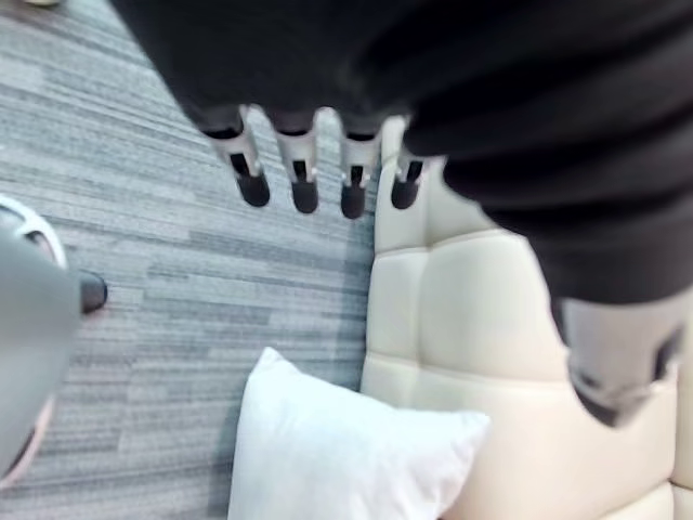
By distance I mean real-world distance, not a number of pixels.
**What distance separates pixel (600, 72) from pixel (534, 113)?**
1.3 centimetres

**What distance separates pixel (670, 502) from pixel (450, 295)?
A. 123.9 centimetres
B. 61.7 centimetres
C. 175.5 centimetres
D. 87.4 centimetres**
B

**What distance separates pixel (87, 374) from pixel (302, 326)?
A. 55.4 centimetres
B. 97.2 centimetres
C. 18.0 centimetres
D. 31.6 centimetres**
D

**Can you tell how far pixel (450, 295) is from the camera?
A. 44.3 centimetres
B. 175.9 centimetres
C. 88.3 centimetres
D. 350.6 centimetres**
A

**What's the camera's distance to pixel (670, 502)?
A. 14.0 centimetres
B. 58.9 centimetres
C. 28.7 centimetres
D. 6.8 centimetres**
B

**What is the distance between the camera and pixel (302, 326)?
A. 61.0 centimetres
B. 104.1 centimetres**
A

